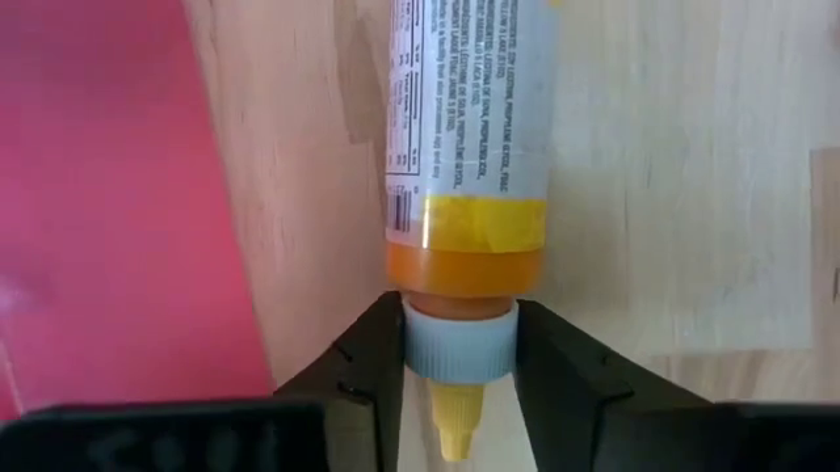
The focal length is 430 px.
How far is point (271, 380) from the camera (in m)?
0.126
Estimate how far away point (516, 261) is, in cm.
8.4
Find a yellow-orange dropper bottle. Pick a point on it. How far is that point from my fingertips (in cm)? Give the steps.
Where the fingertips would meet: pixel (462, 314), depth ≈ 11.0 cm
Yellow-orange dropper bottle: pixel (474, 63), depth ≈ 7.5 cm
Ahead = object depth - fingertip depth = 7.5 - 11.0 = -3.5 cm
Right of the fingertips ≈ -0.1 cm
Down from the fingertips ≈ -5.0 cm
Distance = √(ahead² + right² + down²) = √((-3.5)² + (-0.1)² + (-5.0)²) = 6.1 cm
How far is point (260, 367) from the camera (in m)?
0.126
